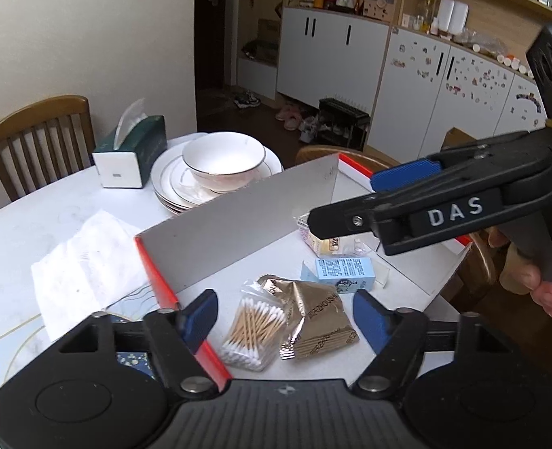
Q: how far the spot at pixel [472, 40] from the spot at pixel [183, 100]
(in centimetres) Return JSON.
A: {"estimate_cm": 167.8}
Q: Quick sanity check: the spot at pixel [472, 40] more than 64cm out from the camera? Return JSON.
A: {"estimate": true}
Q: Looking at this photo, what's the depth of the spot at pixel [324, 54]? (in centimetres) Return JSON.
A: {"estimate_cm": 198.5}
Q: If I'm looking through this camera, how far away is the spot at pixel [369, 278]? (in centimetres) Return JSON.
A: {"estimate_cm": 34.2}
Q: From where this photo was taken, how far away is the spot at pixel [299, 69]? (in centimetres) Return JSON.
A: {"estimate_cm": 223.0}
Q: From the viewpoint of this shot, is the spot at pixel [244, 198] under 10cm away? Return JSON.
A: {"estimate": false}
